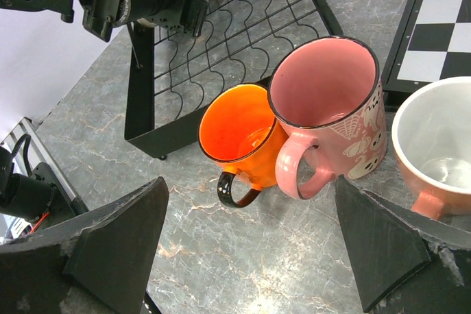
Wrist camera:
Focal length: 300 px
- Which side of the orange cup at [241, 134] is the midpoint between the orange cup at [241, 134] and the coral-patterned cup at [324, 96], right or left?
- right
- After a pan to centre the coral-patterned cup at [324, 96] that goes twice as far as needed, on which side of centre does the coral-patterned cup at [324, 96] end up, left or right?
- left
